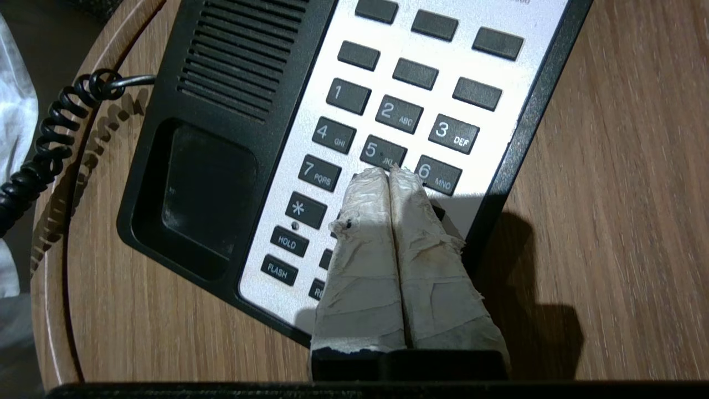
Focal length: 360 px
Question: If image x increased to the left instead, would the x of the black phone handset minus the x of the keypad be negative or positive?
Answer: positive

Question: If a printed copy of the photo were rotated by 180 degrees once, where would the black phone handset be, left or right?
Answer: right

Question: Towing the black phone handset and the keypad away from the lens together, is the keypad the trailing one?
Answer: yes

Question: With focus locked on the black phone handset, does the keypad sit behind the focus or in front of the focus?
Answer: in front of the focus

